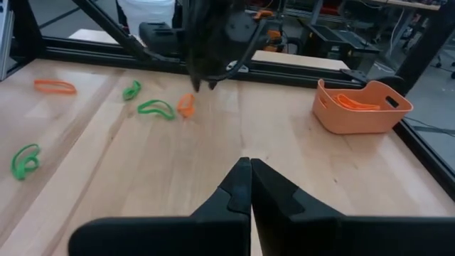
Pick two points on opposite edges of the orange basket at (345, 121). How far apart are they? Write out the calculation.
Real span ≈ 16.4 cm
Edges: (313, 106), (411, 109)
Span in the image = sqrt((411 - 313)^2 + (109 - 106)^2) = 98 px
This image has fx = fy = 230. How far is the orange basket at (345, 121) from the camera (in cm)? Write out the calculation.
Depth = focal length * real span / span in the image = 230 * 16.4 / 98 = 38.5 cm
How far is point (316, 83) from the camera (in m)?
0.517
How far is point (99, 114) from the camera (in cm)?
36.5
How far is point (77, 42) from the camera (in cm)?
49.8
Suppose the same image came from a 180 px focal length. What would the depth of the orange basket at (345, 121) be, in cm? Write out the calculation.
Depth = focal length * real span / span in the image = 180 * 16.4 / 98 = 30.1 cm
